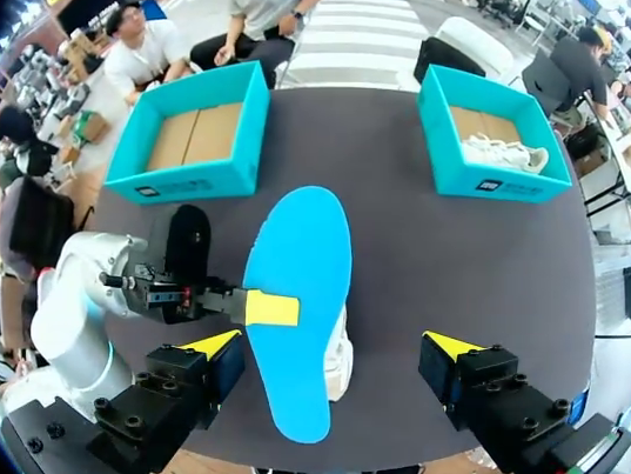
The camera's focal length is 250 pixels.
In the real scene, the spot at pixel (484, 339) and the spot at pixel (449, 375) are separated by 0.502 meters, point to point.
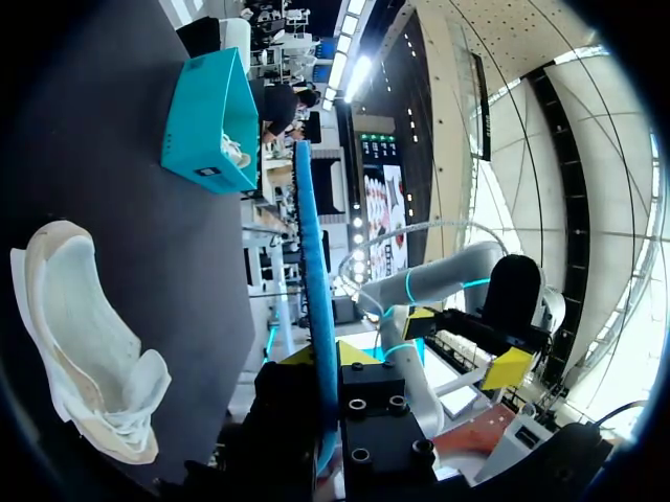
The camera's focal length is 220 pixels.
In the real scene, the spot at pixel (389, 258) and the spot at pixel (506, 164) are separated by 4.200 meters, point to point.
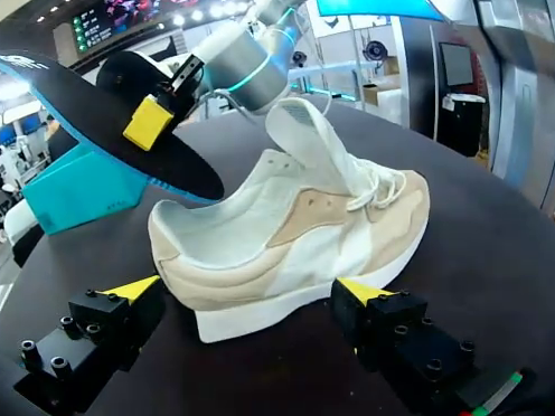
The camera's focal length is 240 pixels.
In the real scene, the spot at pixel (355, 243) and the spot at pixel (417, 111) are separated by 2.071 meters, point to point.
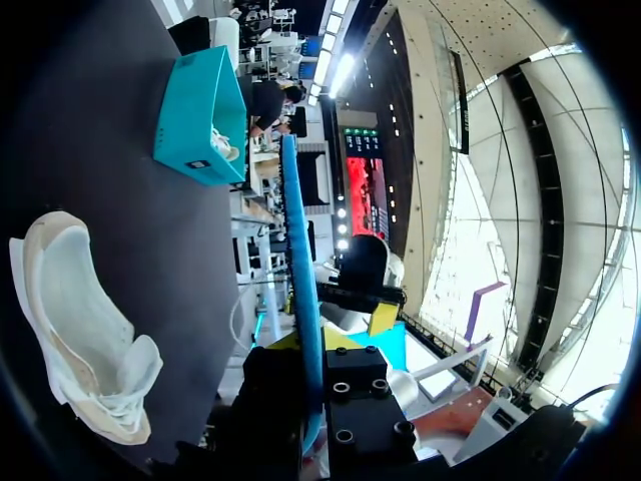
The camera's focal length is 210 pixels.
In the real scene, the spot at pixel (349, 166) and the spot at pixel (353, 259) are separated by 6.722 meters, point to point.
